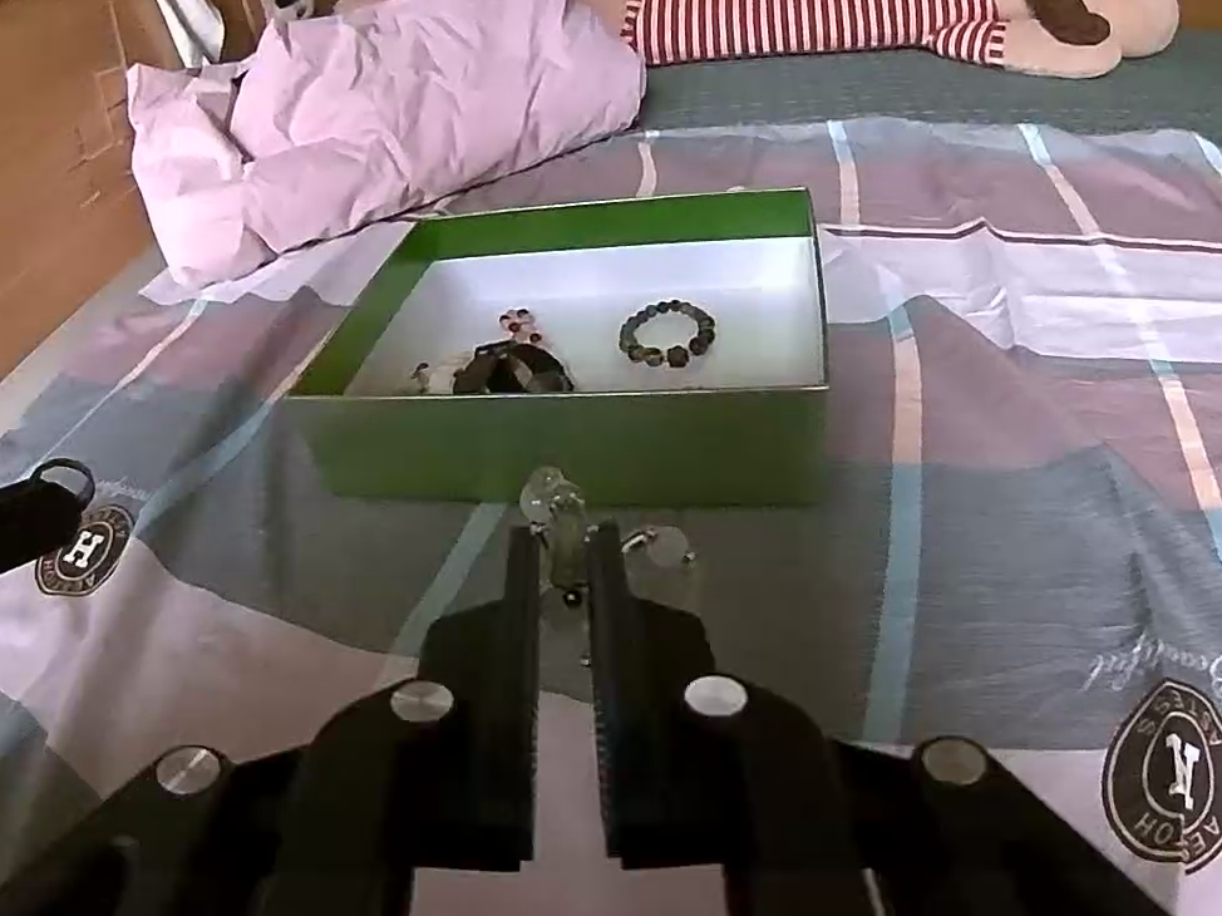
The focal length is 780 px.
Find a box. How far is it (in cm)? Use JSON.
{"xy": [639, 433], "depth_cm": 34.7}
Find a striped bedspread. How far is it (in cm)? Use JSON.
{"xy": [1176, 462], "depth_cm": 30.6}
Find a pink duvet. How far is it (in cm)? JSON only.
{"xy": [374, 111], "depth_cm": 71.0}
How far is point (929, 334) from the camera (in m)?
0.417
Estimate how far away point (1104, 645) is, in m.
0.246
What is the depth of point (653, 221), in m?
0.505
